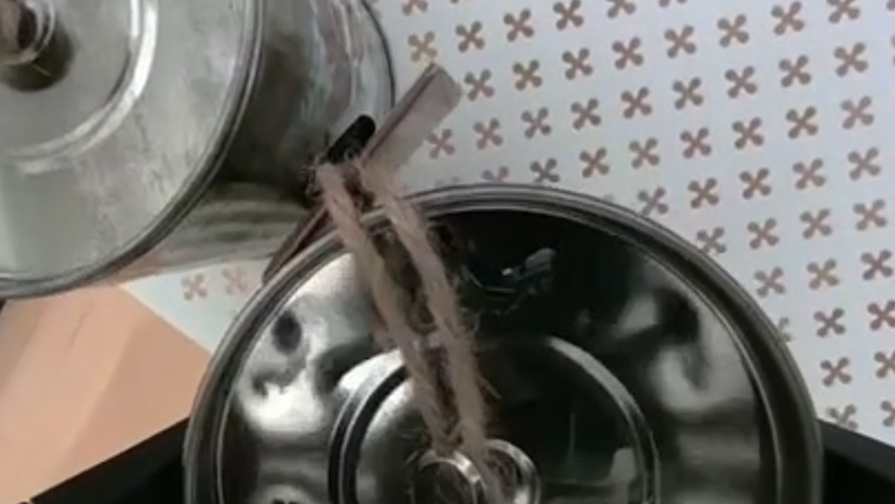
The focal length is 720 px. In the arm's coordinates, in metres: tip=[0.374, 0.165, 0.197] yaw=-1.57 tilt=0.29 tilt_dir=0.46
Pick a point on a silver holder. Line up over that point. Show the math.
Silver holder: at (498, 451)
Where the gripper would land: (477, 429)
Gap right in the image ≈ 0.004 m
Gap up in the image ≈ 0.006 m (measured in the arm's xy plane; from this camera angle, the point appears below the landing spot)
Image right, in the arm's axes = (cos(yaw), sin(yaw)) = (cos(-1.57), sin(-1.57)) = (0.001, -1.000)
Image up, in the arm's axes = (-sin(yaw), cos(yaw)) = (1.000, 0.001)
Move = gap right × image right + gap up × image up = 0.004 × (0.001, -1.000) + 0.006 × (1.000, 0.001) = (0.006, -0.004) m
New position = tip + move = (0.374, 0.165) + (0.006, -0.004) = (0.380, 0.161) m
Length of the move = √(0.006² + (-0.004)²) = 0.007 m
Lined up before moving (within 0.02 m)? 0.007 < 0.02, so yes
